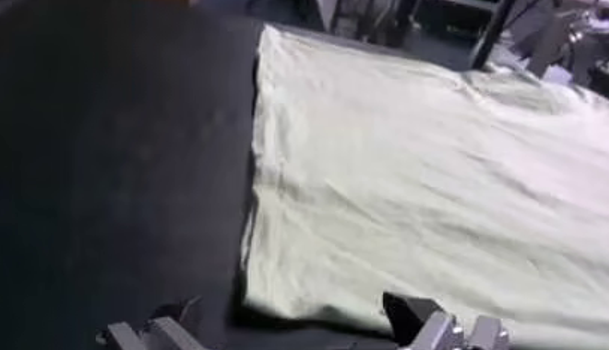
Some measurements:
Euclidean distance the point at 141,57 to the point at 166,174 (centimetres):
18.5
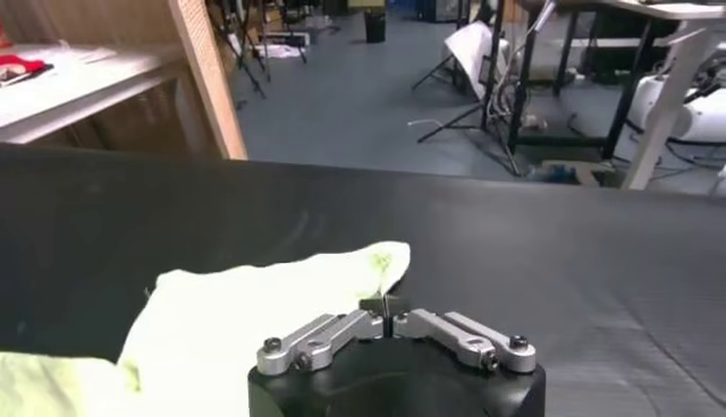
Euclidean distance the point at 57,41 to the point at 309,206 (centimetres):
137.8
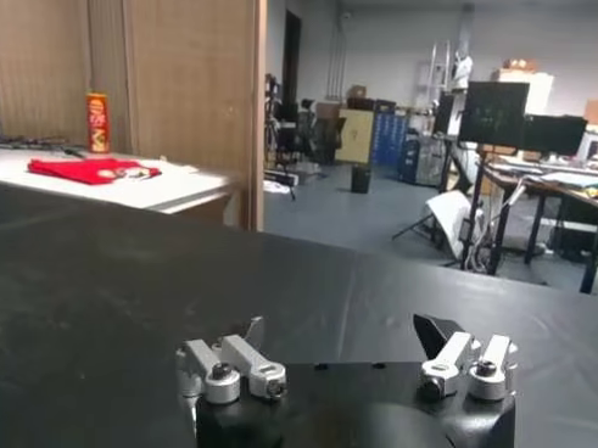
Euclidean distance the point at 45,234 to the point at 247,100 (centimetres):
105.9
